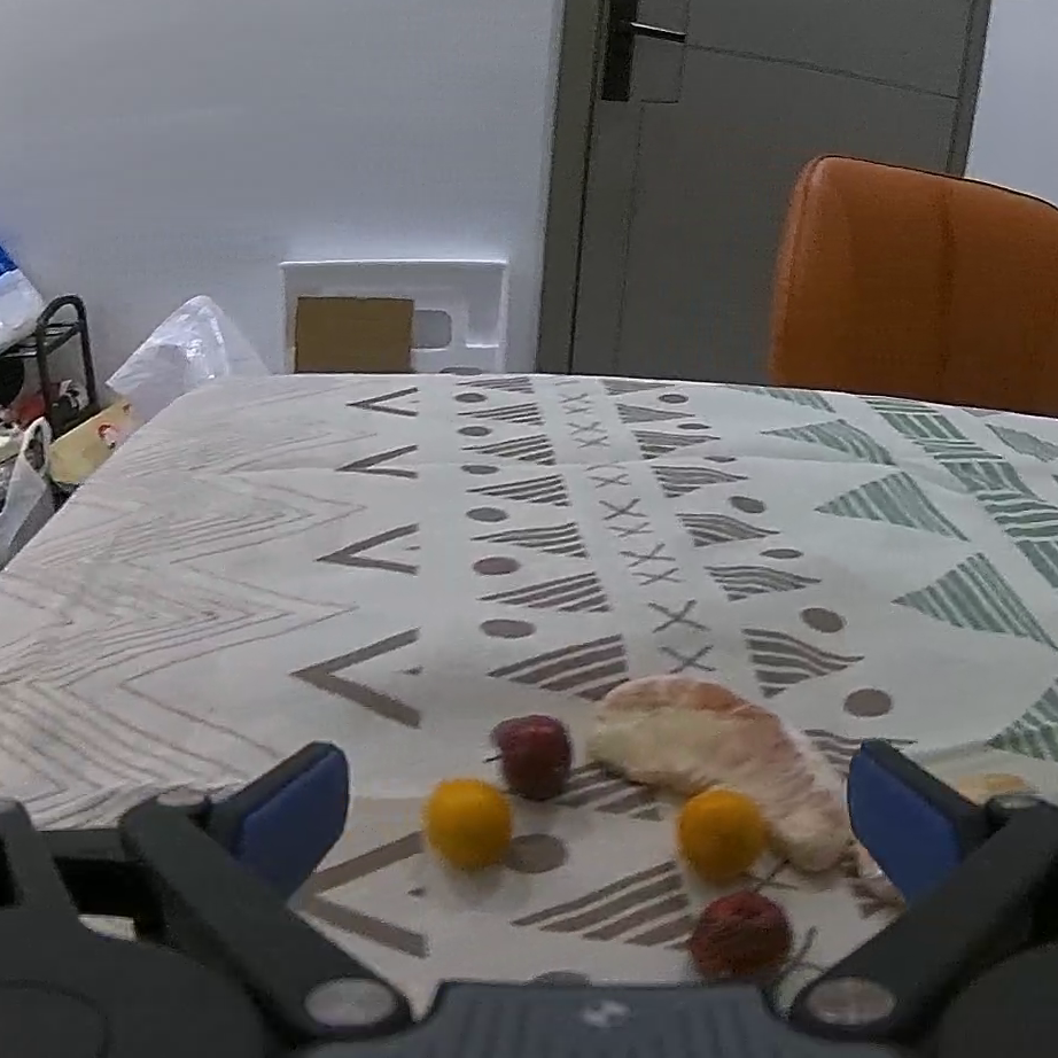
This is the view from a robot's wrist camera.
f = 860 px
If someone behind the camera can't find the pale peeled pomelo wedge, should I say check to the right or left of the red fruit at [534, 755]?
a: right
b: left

a

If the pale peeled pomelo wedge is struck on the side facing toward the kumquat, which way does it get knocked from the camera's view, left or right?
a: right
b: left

a

